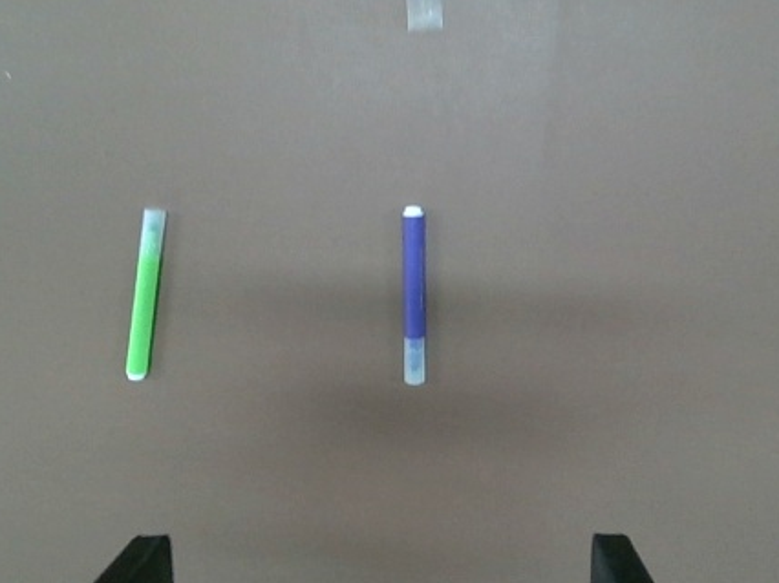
**Would the green pen at (x=156, y=216) appear on the left or right if this photo were shown unmirrored?**
Left

**To protect a centred gripper from the green pen at (x=156, y=216), on which side should a bumper pad go, left or right?**
Left

